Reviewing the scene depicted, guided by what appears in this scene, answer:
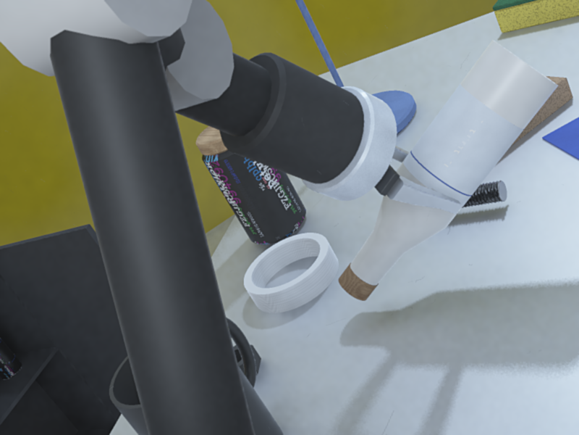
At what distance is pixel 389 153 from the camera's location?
0.519m

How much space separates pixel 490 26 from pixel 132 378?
0.772m

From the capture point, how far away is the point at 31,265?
1.557 metres

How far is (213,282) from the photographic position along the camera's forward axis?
1.141 ft

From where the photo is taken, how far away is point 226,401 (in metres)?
0.342

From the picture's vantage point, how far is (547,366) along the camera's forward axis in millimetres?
509

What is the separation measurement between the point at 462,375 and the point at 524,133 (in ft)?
1.094

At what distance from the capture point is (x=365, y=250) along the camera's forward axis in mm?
626

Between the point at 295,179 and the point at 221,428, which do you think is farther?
the point at 295,179

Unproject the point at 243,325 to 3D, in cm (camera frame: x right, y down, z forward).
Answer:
(-4.5, 10.4, 73.1)

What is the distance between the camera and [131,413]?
503mm

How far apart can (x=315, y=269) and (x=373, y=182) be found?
0.199m

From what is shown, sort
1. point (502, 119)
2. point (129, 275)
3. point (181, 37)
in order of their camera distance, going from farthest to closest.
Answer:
point (502, 119)
point (181, 37)
point (129, 275)

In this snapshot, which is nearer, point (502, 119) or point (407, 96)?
point (502, 119)

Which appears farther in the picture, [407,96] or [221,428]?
[407,96]

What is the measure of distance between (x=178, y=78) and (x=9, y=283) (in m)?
1.350

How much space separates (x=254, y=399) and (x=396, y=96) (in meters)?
0.557

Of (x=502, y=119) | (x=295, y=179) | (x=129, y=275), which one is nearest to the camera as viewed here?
(x=129, y=275)

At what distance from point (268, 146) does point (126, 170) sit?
6.49 inches

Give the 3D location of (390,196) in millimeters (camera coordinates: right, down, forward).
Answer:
(70, -14, 524)

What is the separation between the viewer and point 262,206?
81.3 cm

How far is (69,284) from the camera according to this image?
1550mm

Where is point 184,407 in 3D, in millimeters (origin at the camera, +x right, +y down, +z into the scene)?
(-46, 84, 334)
